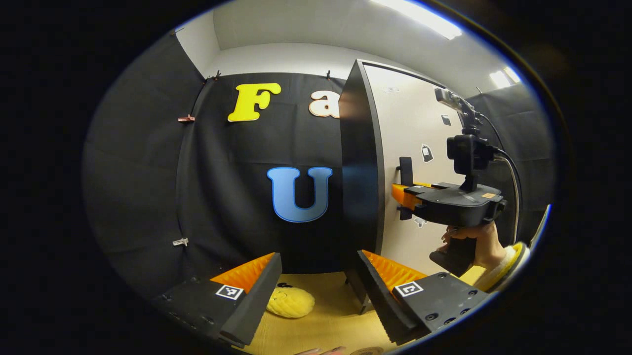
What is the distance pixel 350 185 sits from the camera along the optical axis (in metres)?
0.518

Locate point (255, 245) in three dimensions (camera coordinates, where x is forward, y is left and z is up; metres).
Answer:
(0.685, 0.292, -0.372)

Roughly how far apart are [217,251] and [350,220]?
2.296 feet

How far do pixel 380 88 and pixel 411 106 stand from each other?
9.6 cm

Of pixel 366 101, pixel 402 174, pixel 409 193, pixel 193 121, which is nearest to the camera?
pixel 409 193

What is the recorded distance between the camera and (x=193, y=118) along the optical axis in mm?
613

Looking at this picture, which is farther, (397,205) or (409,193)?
(397,205)

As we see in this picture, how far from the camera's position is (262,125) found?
72.4 centimetres

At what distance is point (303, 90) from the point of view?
31.39 inches

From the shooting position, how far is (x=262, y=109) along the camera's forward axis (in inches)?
28.70

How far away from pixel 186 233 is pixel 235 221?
0.314 meters

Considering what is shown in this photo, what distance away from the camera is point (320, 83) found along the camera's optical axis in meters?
0.834

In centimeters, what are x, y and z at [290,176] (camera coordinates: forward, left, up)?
(73.6, 11.2, 1.7)

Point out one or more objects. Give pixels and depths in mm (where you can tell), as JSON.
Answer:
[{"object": "yellow ribbed coaster", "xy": [290, 301]}, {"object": "wooden table", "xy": [331, 321]}, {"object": "handle", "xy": [407, 171], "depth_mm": 278}]

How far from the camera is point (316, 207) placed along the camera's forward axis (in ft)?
2.456

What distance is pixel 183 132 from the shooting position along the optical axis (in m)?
0.592

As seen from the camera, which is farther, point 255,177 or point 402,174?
point 255,177

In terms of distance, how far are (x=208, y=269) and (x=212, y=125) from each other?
893mm
